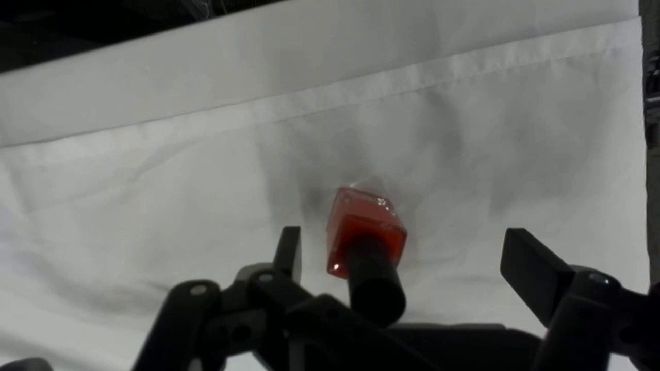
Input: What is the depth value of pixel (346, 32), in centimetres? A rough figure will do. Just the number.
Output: 17
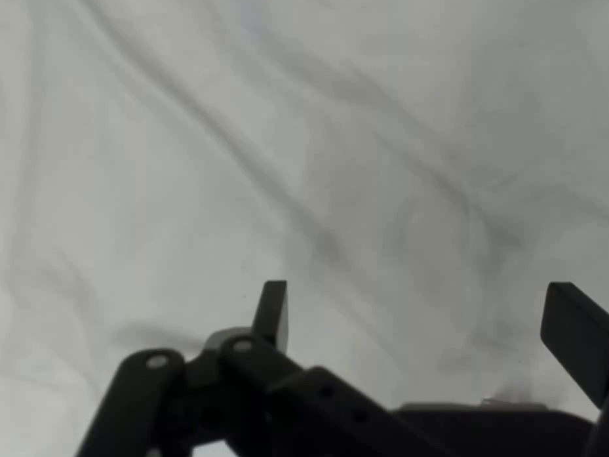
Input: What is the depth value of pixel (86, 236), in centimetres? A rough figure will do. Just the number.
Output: 24
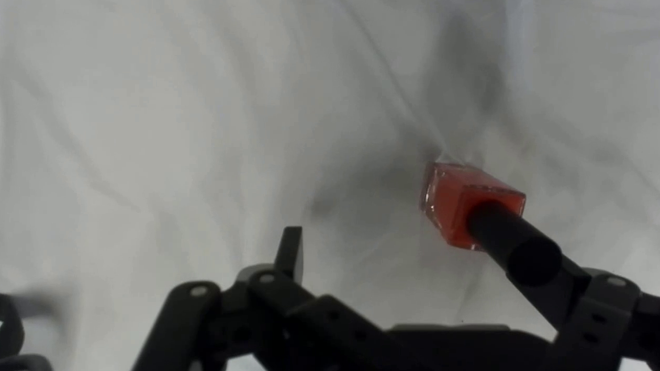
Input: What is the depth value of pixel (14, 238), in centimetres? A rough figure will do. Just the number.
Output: 20
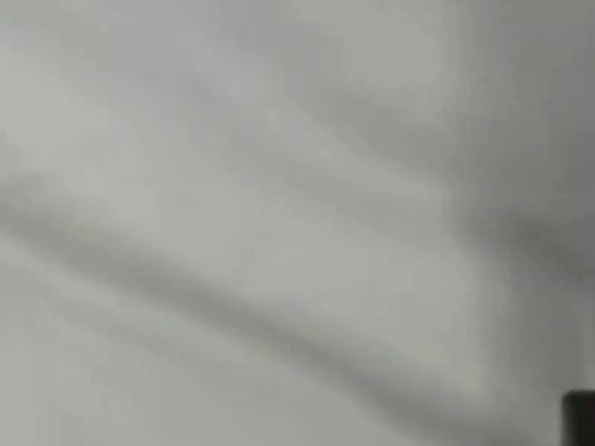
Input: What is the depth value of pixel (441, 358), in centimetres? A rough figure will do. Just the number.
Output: 21
